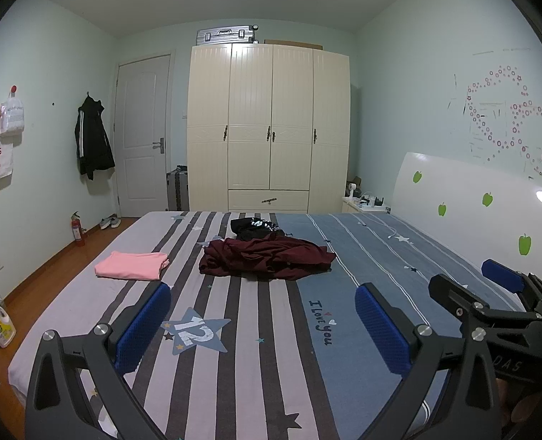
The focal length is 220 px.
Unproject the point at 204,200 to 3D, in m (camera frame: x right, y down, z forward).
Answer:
(-0.646, -0.189, 2.042)

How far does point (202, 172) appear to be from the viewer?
1955 millimetres

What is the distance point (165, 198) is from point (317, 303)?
2.459 metres

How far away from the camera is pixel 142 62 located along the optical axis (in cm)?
189.5

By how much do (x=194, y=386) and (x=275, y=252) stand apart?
21.60 inches

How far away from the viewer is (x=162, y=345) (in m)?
0.459

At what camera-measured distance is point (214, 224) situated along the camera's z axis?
126.9 centimetres

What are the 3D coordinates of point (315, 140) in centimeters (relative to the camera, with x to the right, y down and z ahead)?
(42.2, -74.4, 194.0)

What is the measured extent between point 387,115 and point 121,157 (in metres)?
3.161

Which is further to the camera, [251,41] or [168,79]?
[168,79]

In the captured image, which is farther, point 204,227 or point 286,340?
point 204,227

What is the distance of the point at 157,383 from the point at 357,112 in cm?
292.6

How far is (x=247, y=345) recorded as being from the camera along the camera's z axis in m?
0.505

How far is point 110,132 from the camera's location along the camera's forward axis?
7.041 ft

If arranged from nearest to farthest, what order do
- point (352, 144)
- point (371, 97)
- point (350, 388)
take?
point (350, 388) < point (371, 97) < point (352, 144)

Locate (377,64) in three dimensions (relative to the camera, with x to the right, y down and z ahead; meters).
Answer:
(1.148, -1.630, 1.675)

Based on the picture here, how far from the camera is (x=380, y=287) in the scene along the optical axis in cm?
73.8

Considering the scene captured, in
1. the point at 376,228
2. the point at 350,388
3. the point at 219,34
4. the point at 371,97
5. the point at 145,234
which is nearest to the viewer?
the point at 350,388

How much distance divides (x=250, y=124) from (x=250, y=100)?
22.7 centimetres

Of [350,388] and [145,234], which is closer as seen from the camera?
[350,388]

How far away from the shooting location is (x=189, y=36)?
1860 millimetres

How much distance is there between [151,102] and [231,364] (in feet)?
9.230

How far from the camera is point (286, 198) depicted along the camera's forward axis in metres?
2.103
